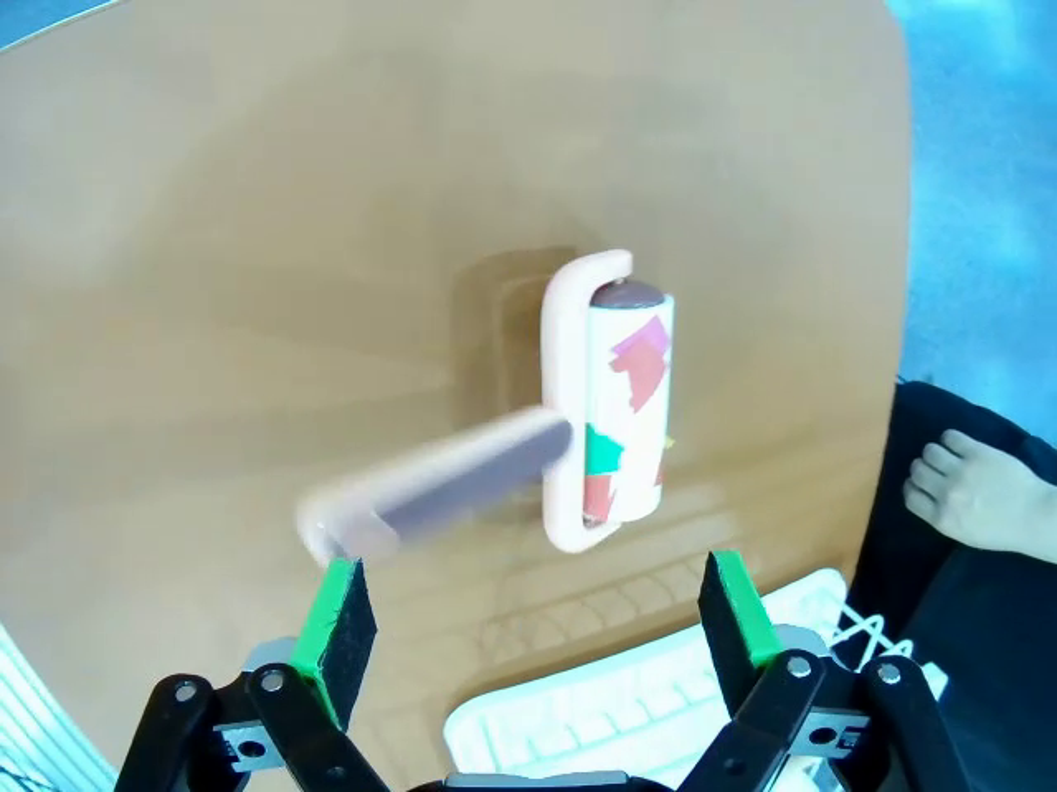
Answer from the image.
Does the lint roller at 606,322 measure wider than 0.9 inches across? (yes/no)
yes

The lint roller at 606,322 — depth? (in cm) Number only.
22.6

